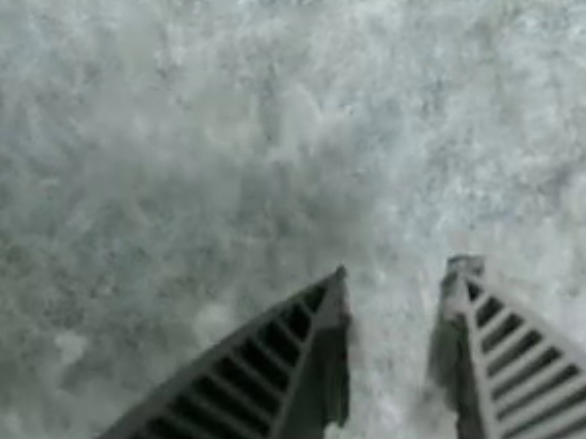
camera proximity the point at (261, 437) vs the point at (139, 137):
the point at (261, 437)
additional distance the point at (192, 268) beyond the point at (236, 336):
39 mm
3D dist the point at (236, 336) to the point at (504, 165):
58 mm
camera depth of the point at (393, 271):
152 mm
